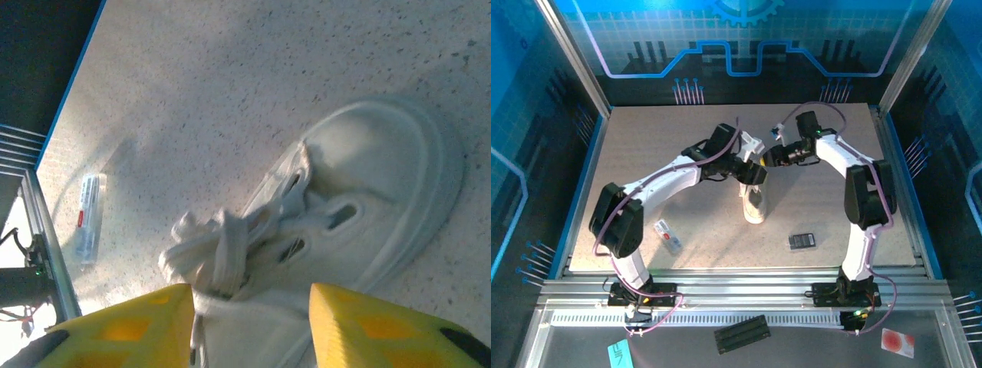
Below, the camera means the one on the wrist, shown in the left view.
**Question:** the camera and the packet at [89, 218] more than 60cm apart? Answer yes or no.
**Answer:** No

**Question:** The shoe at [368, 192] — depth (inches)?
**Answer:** Somewhere near 5.6in.

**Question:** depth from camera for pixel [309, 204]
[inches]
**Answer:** Looks like 6.3in.

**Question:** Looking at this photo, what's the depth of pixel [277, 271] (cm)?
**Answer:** That's 15.4cm.

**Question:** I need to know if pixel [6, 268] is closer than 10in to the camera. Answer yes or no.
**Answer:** No

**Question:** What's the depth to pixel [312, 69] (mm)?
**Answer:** Somewhere near 237mm.

